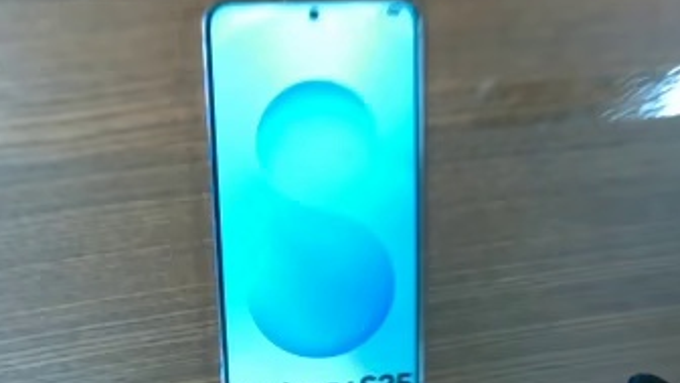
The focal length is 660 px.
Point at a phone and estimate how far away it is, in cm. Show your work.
Position in the image: (314, 116)
Endpoints: (216, 215), (422, 211)
Size in pixels = √((422 − 216)² + (215 − 211)²) = 206 px
True size ≈ 6.9 cm
Distance from the camera = focal length × true size / size in pixels = 660 × 6.9 / 206 = 22.1 cm
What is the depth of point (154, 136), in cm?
21.4
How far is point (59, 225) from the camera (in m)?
0.21
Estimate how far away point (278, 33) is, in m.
0.20
